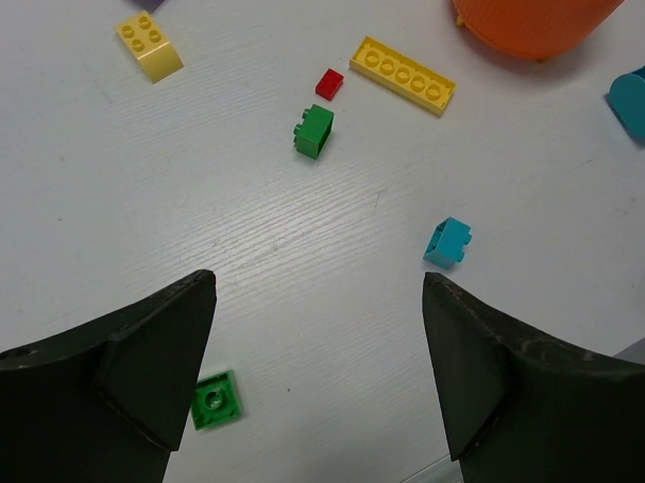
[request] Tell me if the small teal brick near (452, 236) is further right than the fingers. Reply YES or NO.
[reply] YES
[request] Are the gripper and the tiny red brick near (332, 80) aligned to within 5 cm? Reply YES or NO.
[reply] NO
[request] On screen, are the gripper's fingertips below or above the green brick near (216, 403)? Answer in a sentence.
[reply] In the camera image, the gripper's fingertips are above the green brick near (216, 403).
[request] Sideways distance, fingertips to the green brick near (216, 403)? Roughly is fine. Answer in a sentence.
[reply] Measured left/right from the fingertips, the green brick near (216, 403) sits 8 cm to the left.
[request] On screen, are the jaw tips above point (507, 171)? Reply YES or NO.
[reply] NO.
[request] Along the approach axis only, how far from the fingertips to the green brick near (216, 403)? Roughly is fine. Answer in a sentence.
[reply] Ignoring sideways offset, the green brick near (216, 403) is ahead of the fingertips along the gripper's axis by 1 cm.
